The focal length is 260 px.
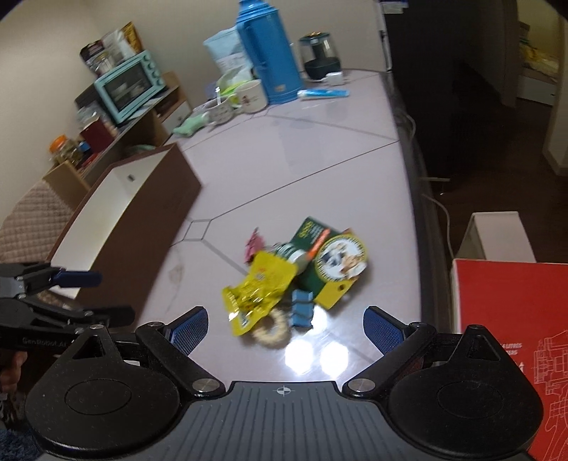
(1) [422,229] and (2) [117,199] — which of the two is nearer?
(1) [422,229]

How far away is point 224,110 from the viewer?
0.705 metres

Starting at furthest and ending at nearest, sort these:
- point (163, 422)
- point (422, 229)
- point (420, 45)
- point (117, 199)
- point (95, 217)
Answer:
1. point (420, 45)
2. point (117, 199)
3. point (95, 217)
4. point (422, 229)
5. point (163, 422)

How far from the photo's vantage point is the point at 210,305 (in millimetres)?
362

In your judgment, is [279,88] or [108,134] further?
[108,134]

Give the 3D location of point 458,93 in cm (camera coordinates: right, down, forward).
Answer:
(73.0, -63.2, 77.9)

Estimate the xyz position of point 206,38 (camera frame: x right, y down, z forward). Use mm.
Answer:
(-418, -1139, 1074)

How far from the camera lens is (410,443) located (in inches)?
1.46

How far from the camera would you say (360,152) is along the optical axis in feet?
1.541

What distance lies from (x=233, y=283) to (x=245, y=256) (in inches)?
1.76

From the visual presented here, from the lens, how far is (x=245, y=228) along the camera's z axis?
43.4 centimetres

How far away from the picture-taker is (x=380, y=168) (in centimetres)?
43.0

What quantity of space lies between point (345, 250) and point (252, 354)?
6.81 inches

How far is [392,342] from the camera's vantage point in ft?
0.327

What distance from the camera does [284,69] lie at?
0.631 m

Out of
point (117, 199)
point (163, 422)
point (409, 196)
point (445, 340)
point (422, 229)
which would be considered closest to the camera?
point (163, 422)

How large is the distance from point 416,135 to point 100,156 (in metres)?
1.446

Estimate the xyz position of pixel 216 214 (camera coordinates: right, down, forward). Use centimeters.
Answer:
(-12.3, -6.0, 47.9)

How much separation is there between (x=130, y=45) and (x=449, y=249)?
2.055m

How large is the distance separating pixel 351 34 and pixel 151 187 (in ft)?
3.955

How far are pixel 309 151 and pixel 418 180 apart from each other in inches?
8.95

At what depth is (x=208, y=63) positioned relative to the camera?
1.212 metres

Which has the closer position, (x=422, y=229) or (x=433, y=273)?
(x=433, y=273)
